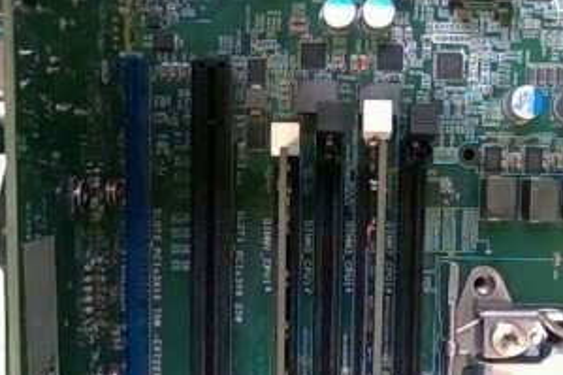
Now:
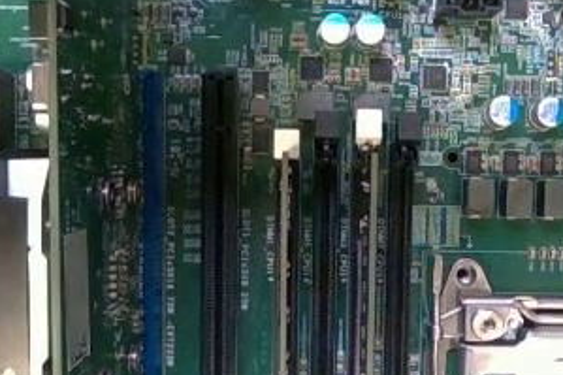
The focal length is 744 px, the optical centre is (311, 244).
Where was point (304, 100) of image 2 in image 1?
[304, 91]
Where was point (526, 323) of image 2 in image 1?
[550, 337]
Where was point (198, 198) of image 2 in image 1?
[188, 199]
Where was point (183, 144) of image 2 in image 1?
[171, 139]
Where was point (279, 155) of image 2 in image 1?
[277, 151]
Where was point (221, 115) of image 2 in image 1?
[212, 108]
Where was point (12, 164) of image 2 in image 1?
out of view
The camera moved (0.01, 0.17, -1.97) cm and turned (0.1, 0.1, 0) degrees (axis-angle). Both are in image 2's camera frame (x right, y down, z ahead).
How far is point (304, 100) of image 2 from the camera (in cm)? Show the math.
Match in image 1: (304, 91)
Lens distortion: small
With the camera's turn undone = (304, 91) rotated by (-0.1, -0.1, 0) degrees = (303, 92)
Disparity in y = 92 - 100 = -8 px, too small to triangulate
Depth by eye ≈ 20.1 cm
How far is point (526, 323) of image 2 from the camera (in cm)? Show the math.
Match in image 1: (550, 337)
Lens distortion: small
With the camera's turn undone = (550, 337) rotated by (-0.1, -0.1, 0) degrees = (549, 338)
Disparity in x = 549 - 526 = 23 px
Pixels from centre = 549 - 311 = 238 px
Depth = (focal length * move right - pixels from centre * move ahead) / disparity = (744 * 0.01 - 238 * (-1.97)) / 23 = (7.44 - (-468.86)) / 23 = 476.3 / 23 = 20.7 cm
